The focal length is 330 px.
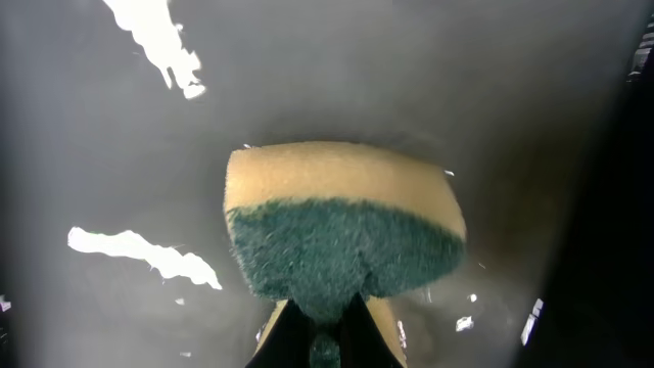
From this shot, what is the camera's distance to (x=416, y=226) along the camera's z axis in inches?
3.13

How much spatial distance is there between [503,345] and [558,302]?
2.4cm

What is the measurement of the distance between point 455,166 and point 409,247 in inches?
1.07

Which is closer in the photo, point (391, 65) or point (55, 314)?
point (391, 65)

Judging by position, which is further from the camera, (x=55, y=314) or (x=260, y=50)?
(x=55, y=314)

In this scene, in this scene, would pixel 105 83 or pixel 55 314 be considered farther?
pixel 55 314

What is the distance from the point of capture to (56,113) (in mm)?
86

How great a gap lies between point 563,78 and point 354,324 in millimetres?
79

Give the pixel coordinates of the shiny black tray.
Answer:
(409,72)

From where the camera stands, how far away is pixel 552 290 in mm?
101

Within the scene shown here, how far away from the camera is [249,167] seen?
84 mm

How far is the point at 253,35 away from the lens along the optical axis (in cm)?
8.0

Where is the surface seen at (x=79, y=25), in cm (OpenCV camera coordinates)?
(-6.0, -3.9, 7.9)

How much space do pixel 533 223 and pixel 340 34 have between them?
0.248 feet

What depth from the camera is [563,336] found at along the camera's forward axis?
0.097m

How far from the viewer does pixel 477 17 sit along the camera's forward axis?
79mm

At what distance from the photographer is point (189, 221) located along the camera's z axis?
96mm

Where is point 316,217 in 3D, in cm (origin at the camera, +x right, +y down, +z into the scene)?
(-0.3, 0.7, 7.4)
